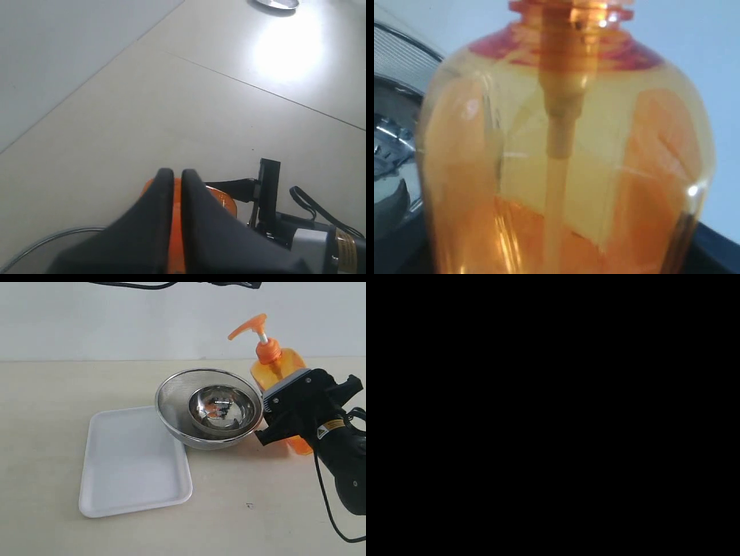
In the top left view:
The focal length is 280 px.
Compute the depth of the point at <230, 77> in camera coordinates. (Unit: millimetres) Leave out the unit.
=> 717
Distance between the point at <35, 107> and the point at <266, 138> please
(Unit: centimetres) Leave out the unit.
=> 45.6
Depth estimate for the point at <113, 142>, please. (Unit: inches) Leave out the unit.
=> 20.8
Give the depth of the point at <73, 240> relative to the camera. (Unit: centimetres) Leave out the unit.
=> 33.5
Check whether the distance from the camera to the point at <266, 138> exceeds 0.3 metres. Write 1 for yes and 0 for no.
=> 1
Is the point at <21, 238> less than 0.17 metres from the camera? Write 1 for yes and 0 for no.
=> 0
